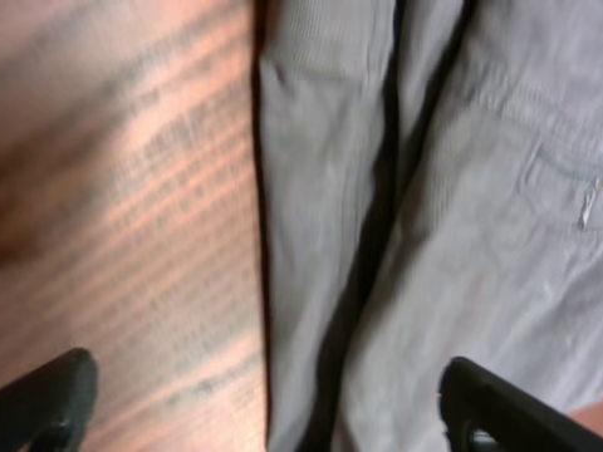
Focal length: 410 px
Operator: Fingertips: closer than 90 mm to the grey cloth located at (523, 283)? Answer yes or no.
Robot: no
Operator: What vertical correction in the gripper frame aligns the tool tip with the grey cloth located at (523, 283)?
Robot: 56 mm down
